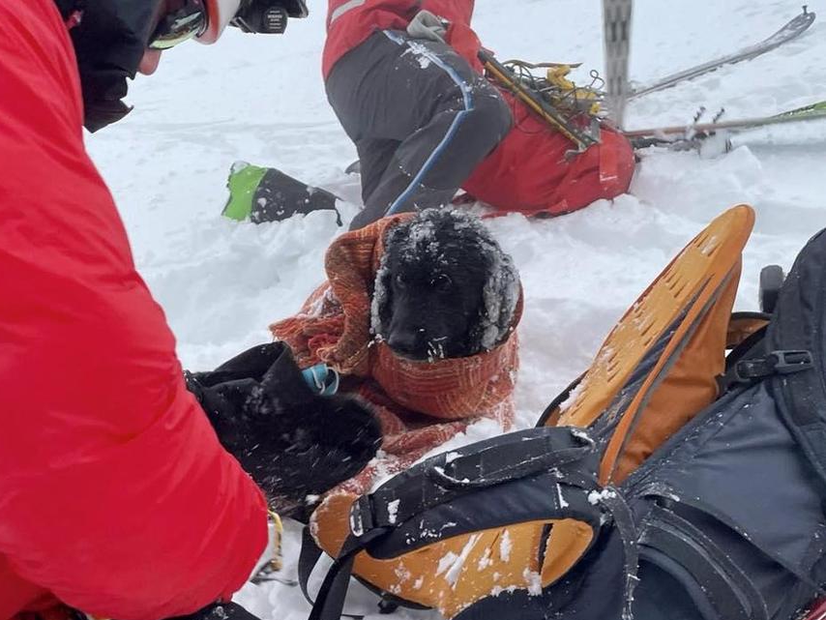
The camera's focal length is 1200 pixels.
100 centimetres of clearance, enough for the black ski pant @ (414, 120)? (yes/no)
yes
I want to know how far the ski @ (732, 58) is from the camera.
498 centimetres from the camera.
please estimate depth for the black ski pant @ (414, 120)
About 378 centimetres from the camera.
